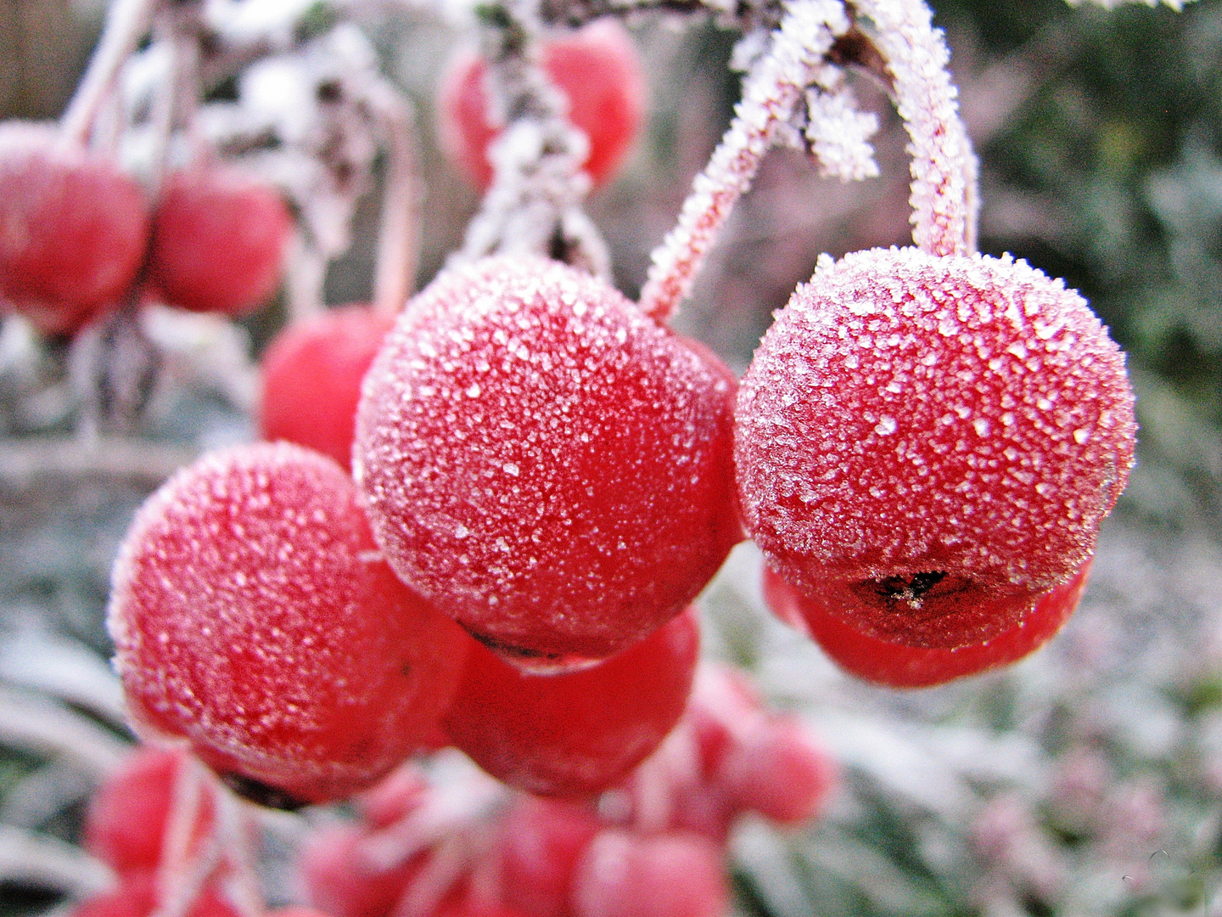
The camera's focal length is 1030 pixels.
Quick one: depth of the crabapple near (547, 461)? 1.3 inches
Give me the range from the camera to the berry stem near (396, 202). 2.7 inches
How far does the camera sit from point (28, 290)? 2.4 inches
How far is point (320, 390) from me, looking through this camera? 2.0 inches
How far is the crabapple near (547, 461) located from the berry stem near (396, 202)? 1.6 inches
